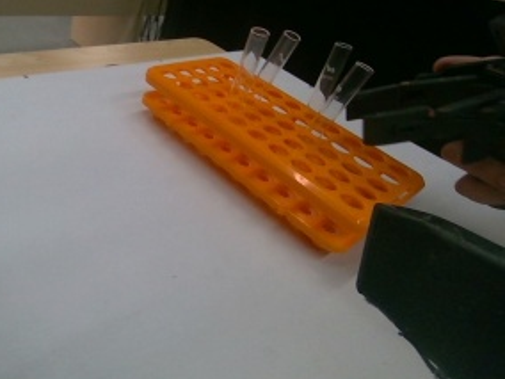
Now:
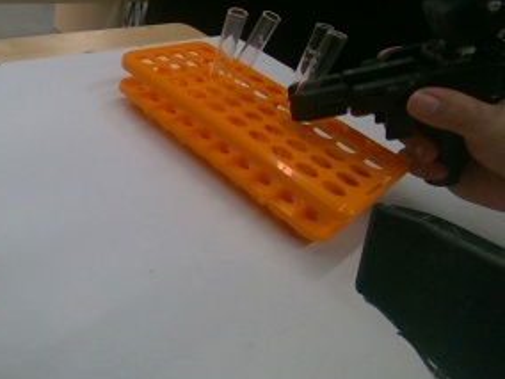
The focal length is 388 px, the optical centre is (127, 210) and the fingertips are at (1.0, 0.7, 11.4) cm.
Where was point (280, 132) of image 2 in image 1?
[298, 146]
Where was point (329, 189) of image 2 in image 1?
[347, 201]
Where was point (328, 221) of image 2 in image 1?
[345, 233]
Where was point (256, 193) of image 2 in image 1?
[275, 204]
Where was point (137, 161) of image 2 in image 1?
[159, 171]
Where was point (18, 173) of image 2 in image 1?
[46, 180]
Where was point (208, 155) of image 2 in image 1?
[228, 167]
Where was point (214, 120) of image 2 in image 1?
[234, 133]
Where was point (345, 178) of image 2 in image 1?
[363, 192]
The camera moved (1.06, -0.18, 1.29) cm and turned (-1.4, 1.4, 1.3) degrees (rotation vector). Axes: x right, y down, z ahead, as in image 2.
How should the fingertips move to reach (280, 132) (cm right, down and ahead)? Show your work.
Same point in image 1: (298, 146)
Lens distortion: small
Without the rotation = (298, 146) rotated by (1.4, -1.4, -1.3) degrees = (286, 133)
Shift in x = 286 − 280 = 6 px, too small to triangulate
Estimated depth ≈ 31.7 cm
Right of the camera = (x − centre x) × depth / focal length = (280 − 127) × 31.7 / 388 = 12.5 cm
Down from the camera = (y − centre y) × depth / focal length = (132 − 210) × 31.7 / 388 = -6.4 cm
Offset = (right, down, depth) − fingertips = (12.5, -6.4, 31.7) − (1.0, 0.7, 11.4) = (11.5, -7.1, 20.3) cm
Between the fingers? no
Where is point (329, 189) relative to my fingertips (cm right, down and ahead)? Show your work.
Same point in image 1: (347, 201)
Lens distortion: small
Without the rotation = (347, 201) rotated by (1.4, -1.4, -1.3) degrees = (334, 187)
Shift in x = 334 − 329 = 5 px, too small to triangulate
Estimated depth ≈ 27.6 cm
Right of the camera = (x − centre x) × depth / focal length = (329 − 127) × 27.6 / 388 = 14.4 cm
Down from the camera = (y − centre y) × depth / focal length = (189 − 210) × 27.6 / 388 = -1.5 cm
Offset = (right, down, depth) − fingertips = (14.4, -1.5, 27.6) − (1.0, 0.7, 11.4) = (13.4, -2.2, 16.2) cm
Between the fingers? no
